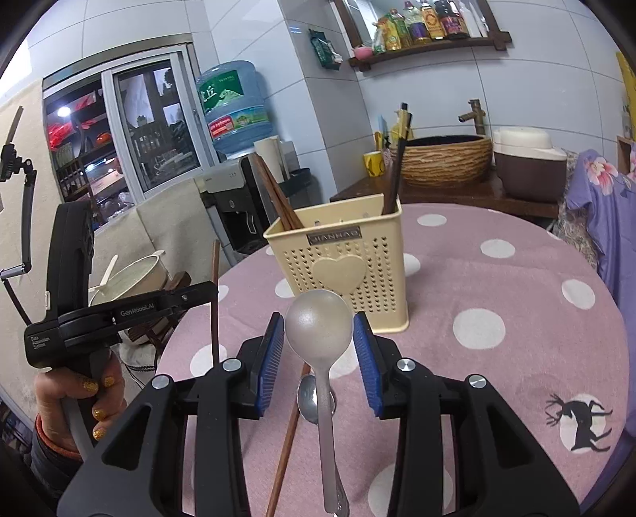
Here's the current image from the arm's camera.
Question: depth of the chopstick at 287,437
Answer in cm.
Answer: The camera is separated from the chopstick at 287,437 by 19 cm.

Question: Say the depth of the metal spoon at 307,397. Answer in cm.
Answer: Relative to the camera, the metal spoon at 307,397 sits at a depth of 22 cm.

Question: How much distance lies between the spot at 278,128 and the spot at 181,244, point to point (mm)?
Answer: The 3D distance between the spot at 278,128 and the spot at 181,244 comes to 655 mm.

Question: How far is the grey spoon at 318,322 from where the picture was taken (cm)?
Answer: Looking through the camera, the grey spoon at 318,322 is about 12 cm away.

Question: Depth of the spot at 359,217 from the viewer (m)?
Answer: Seen from the camera, the spot at 359,217 lies at a depth of 0.28 m.

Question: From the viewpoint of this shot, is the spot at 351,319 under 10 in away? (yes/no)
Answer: Yes

